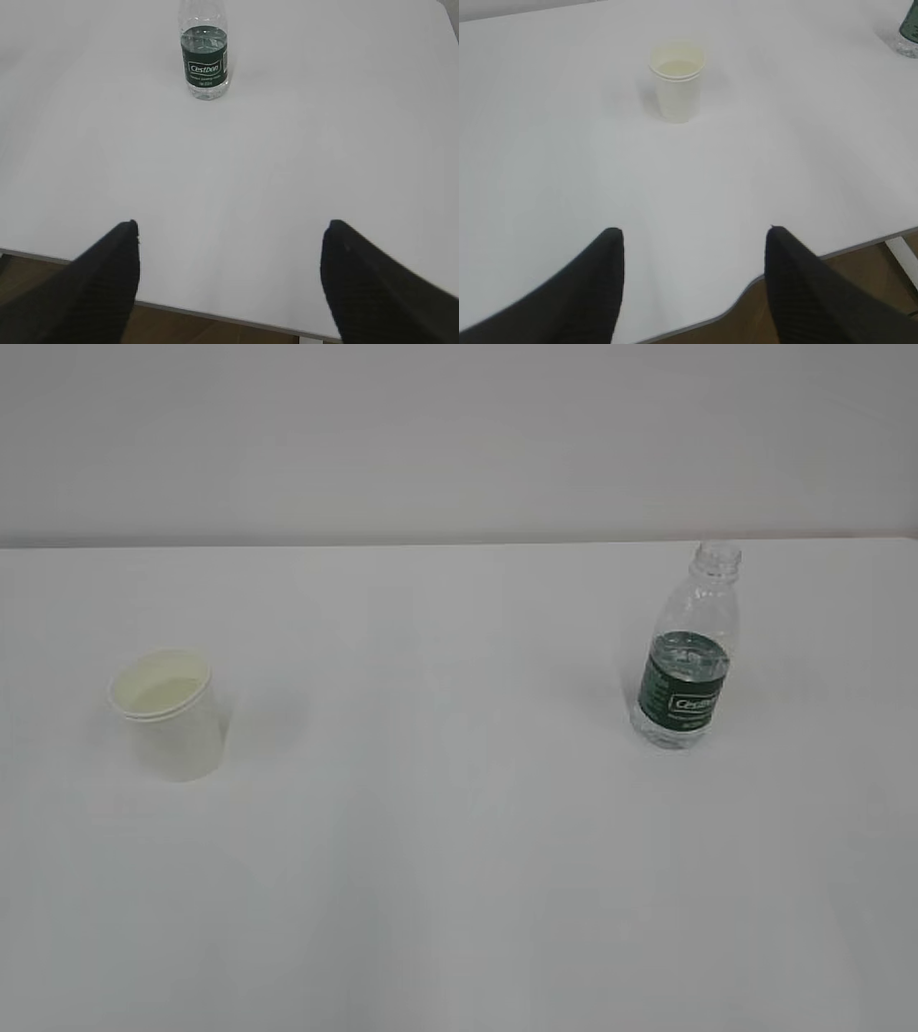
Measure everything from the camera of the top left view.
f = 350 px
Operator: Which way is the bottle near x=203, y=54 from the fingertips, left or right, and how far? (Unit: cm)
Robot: left by 2.2 cm
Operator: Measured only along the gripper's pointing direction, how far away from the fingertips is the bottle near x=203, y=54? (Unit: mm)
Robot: about 340 mm
